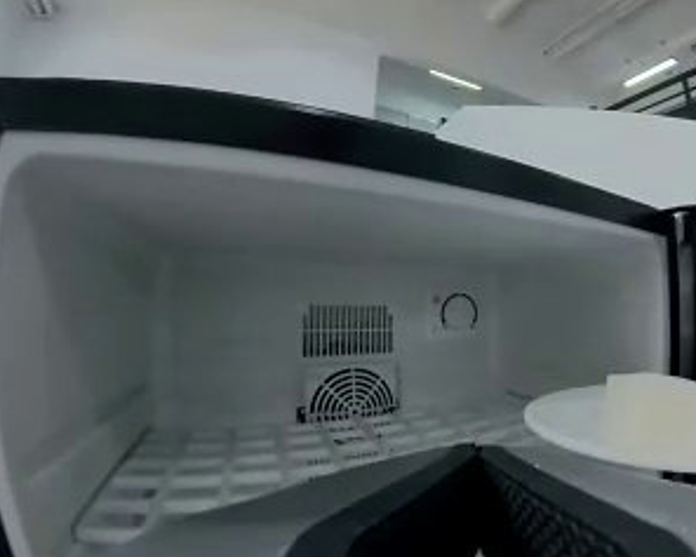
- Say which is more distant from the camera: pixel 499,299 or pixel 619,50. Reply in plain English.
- Measured from the camera, the farther of pixel 499,299 and pixel 619,50 is pixel 619,50.
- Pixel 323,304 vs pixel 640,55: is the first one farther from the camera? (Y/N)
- N.
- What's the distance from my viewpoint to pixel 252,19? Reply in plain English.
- The camera depth at pixel 252,19 is 4076 mm.
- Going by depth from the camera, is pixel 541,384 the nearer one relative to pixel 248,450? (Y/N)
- N.
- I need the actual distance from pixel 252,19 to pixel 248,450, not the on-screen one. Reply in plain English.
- The real-world distance between pixel 252,19 and pixel 248,450 is approximately 5197 mm.
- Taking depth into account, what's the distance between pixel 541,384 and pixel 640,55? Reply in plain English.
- The direct distance between pixel 541,384 and pixel 640,55 works out to 7132 mm.
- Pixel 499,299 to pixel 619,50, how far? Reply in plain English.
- distance from pixel 499,299 to pixel 619,50 is roughly 6916 mm
